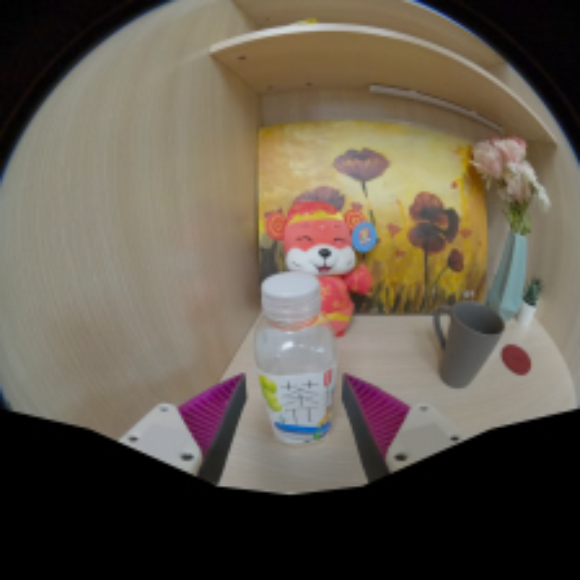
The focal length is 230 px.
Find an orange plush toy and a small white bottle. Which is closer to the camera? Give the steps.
Orange plush toy: at (317, 239), depth ~ 32.3 cm
Small white bottle: at (293, 345), depth ~ 14.9 cm
Depths: 14.9 < 32.3
Answer: small white bottle
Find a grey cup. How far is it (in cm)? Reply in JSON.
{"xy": [462, 350], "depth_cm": 20.9}
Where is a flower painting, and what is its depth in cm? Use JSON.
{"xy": [420, 195], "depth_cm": 35.6}
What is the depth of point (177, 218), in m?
0.210
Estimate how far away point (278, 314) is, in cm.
14.5
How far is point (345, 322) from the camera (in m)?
0.362
